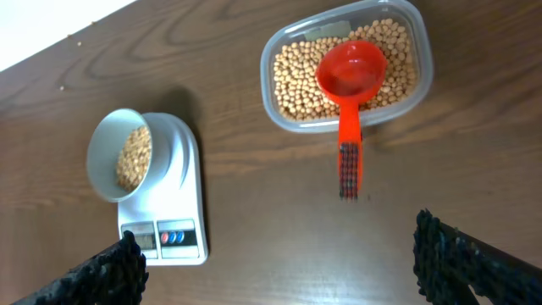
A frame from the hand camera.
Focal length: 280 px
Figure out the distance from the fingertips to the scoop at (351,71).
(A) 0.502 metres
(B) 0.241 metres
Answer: (B) 0.241 metres
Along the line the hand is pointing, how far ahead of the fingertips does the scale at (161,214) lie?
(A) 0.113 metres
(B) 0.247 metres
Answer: (B) 0.247 metres
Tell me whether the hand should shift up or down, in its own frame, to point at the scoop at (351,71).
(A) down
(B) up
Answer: (B) up
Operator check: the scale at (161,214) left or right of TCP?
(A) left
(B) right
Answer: (A) left
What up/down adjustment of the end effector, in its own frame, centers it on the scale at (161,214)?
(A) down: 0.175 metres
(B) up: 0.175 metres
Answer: (A) down: 0.175 metres
